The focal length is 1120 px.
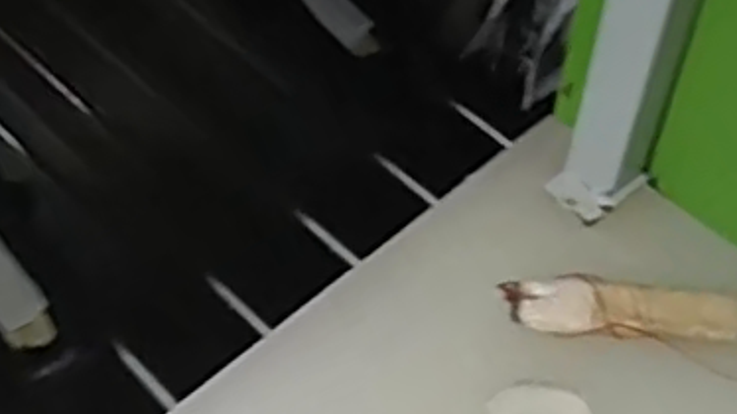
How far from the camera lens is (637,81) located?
0.522 meters

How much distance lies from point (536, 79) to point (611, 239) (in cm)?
10.4

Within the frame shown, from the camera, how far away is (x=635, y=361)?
51.9 centimetres

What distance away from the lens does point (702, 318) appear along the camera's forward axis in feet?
1.732

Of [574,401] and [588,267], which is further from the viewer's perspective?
[588,267]

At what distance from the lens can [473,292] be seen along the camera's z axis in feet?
1.765

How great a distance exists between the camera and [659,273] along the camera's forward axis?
1.820 ft

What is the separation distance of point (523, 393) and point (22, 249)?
0.264 metres

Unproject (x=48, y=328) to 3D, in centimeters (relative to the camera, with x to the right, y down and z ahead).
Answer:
(-15.8, 6.0, 56.4)

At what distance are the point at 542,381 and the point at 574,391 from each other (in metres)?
0.015

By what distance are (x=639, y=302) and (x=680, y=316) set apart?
0.068 ft

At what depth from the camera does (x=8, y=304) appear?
1.848 feet

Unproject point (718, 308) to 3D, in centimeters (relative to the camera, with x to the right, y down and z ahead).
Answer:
(16.7, 4.9, 52.9)

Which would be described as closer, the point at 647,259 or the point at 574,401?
the point at 574,401

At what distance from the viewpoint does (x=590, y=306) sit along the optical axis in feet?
1.735

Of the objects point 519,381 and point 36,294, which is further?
point 36,294

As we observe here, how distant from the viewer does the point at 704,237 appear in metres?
0.574

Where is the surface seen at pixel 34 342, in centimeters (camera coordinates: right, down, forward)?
(-16.4, 6.6, 56.0)

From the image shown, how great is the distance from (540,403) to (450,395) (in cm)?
4.2

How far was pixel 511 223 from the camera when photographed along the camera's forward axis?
0.567 meters

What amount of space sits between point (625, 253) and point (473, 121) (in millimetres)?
163
